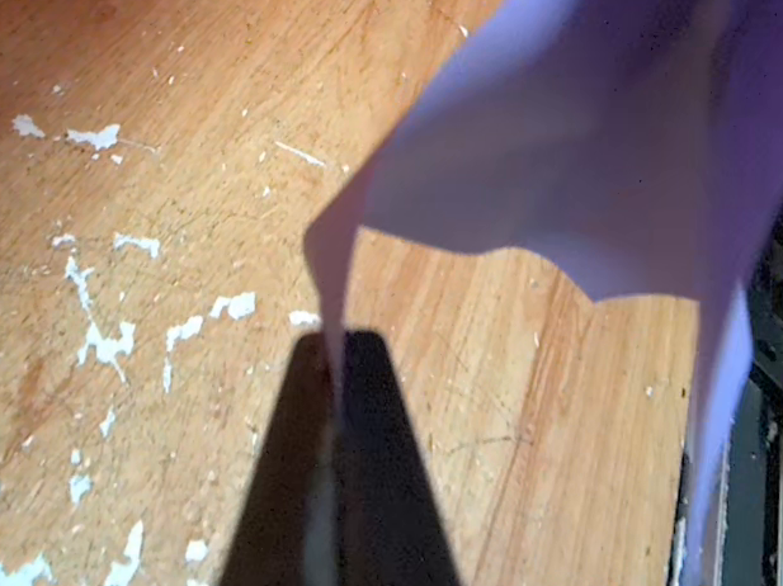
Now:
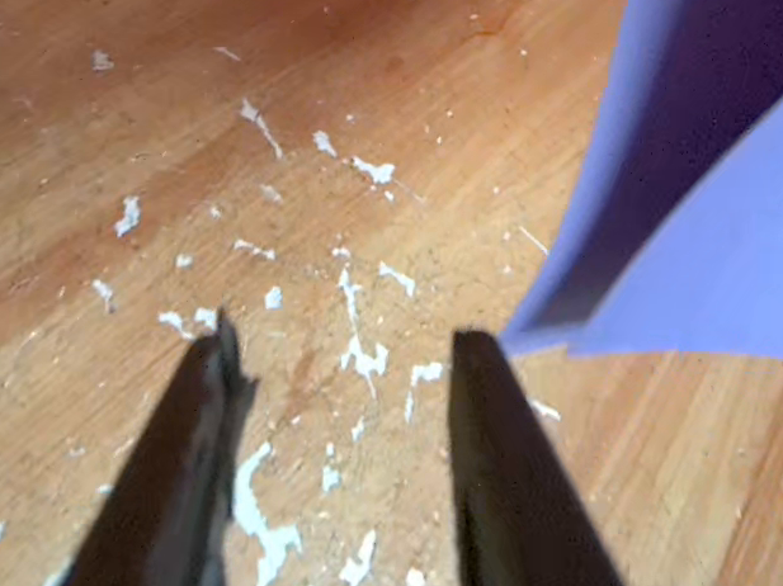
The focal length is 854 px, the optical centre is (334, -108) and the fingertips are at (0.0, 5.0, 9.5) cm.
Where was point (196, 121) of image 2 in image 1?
out of view
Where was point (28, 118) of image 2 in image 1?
out of view
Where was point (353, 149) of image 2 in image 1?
[65, 122]
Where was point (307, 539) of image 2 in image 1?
[59, 563]
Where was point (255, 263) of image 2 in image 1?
out of view
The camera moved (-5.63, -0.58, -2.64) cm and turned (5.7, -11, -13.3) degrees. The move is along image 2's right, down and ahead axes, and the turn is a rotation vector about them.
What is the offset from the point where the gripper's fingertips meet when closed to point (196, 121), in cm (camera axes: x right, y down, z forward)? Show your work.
In image 1: out of view, so can't triangulate
Depth by eye ≈ 27.3 cm
Right of the camera ≈ -4.4 cm
Down from the camera ≈ 6.9 cm
Offset = (right, down, depth) - fingertips = (-4.4, 6.9, 27.3) - (0.0, 5.0, 9.5) = (-4.4, 1.9, 17.8) cm
If I closed now, would that point be between the fingertips? no
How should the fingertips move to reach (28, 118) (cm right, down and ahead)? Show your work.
In image 1: out of view, so can't triangulate
Depth by eye ≈ 24.6 cm
Right of the camera ≈ -8.8 cm
Down from the camera ≈ 6.1 cm
Offset = (right, down, depth) - fingertips = (-8.8, 6.1, 24.6) - (0.0, 5.0, 9.5) = (-8.8, 1.1, 15.1) cm
If I closed now, would that point be between the fingertips? no
